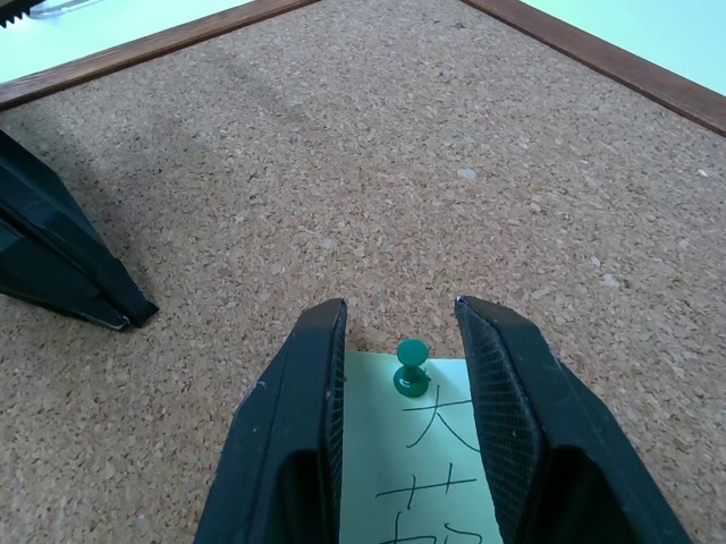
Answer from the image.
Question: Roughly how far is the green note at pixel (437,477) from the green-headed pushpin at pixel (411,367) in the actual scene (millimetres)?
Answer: 23 millimeters

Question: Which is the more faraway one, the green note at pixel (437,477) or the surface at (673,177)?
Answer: The surface at (673,177)

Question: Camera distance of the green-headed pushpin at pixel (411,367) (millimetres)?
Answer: 95 millimeters

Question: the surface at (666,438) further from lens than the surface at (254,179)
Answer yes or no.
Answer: No

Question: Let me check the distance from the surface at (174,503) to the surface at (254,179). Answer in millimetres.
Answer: 96 millimeters

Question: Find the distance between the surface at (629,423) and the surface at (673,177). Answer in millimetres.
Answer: 85 millimeters

